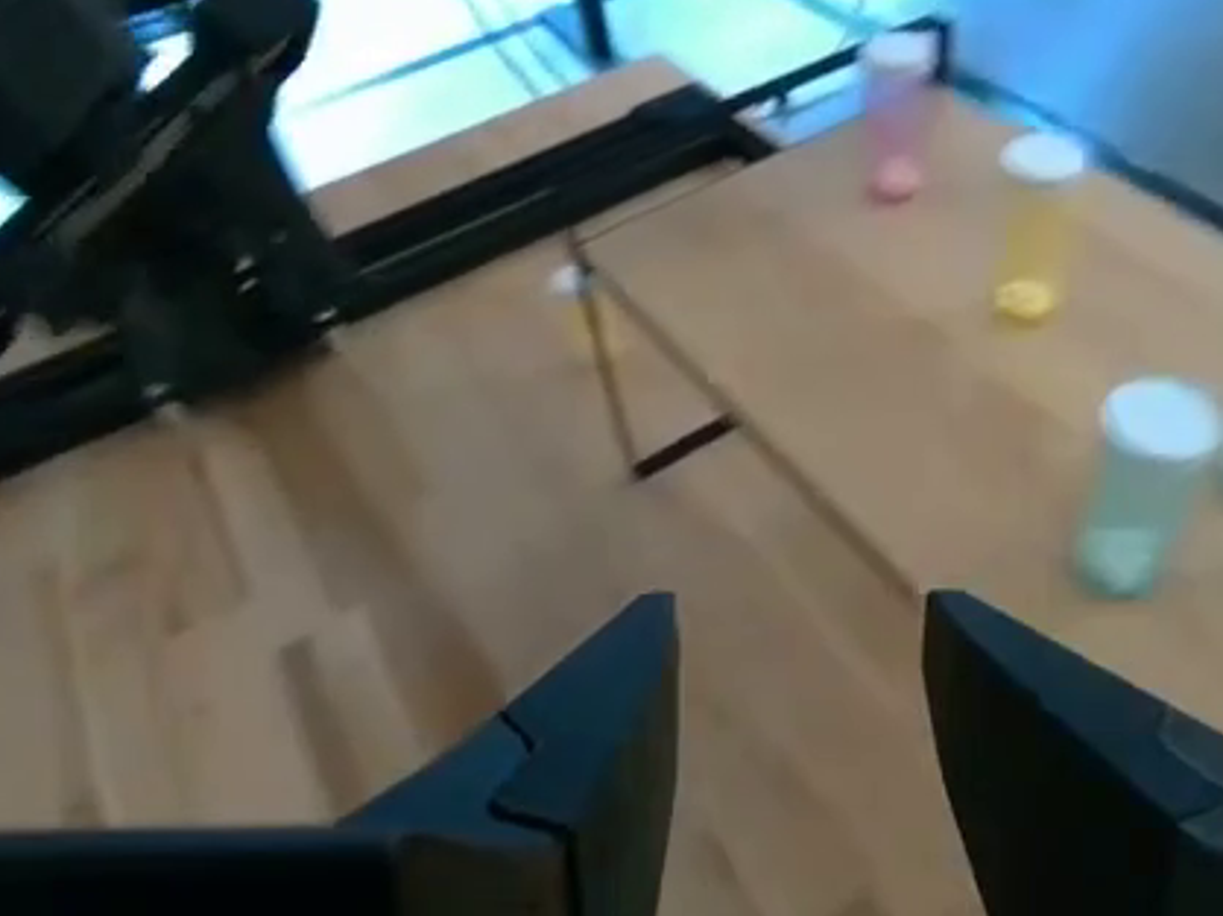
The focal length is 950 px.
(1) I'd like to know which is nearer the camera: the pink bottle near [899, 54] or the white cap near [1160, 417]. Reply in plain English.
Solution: Of the pink bottle near [899, 54] and the white cap near [1160, 417], nearest the camera position is the white cap.
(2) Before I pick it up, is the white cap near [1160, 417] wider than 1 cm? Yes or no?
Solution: Yes
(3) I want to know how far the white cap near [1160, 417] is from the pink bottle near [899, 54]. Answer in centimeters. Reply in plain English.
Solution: Measured point to point, the white cap near [1160, 417] and the pink bottle near [899, 54] are 19.6 cm apart.
